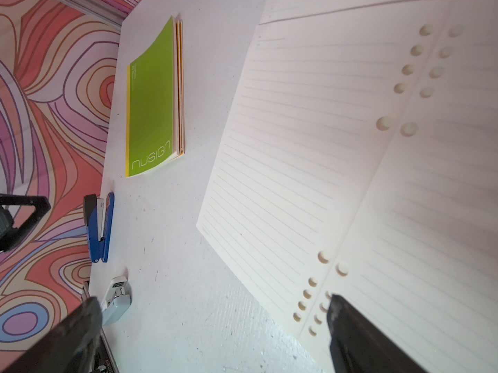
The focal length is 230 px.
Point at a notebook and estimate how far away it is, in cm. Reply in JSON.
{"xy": [156, 122], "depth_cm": 36.4}
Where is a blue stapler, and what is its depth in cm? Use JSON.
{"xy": [98, 208], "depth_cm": 53.3}
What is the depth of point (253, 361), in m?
0.204
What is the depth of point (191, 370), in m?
0.269
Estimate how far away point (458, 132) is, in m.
0.118
